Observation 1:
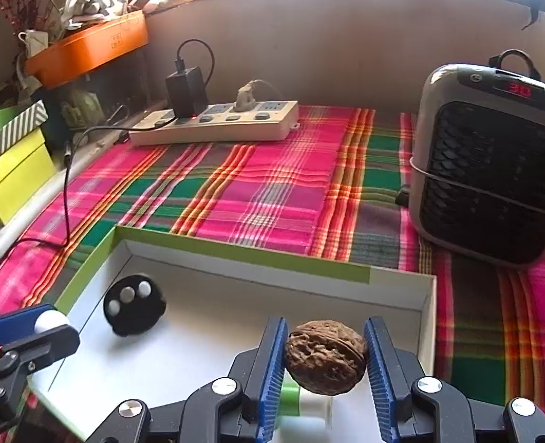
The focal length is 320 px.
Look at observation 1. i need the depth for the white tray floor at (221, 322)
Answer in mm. 196
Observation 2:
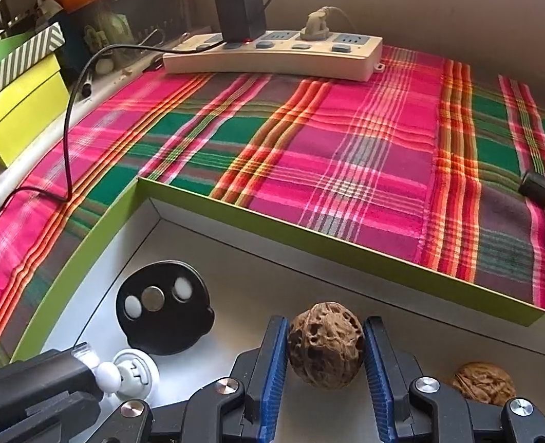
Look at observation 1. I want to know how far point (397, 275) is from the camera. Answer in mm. 160
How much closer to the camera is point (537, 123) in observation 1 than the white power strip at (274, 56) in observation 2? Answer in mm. 166
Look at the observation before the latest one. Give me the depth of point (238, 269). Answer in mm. 211
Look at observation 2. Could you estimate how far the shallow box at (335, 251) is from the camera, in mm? 120
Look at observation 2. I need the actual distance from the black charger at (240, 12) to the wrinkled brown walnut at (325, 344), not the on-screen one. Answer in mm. 326
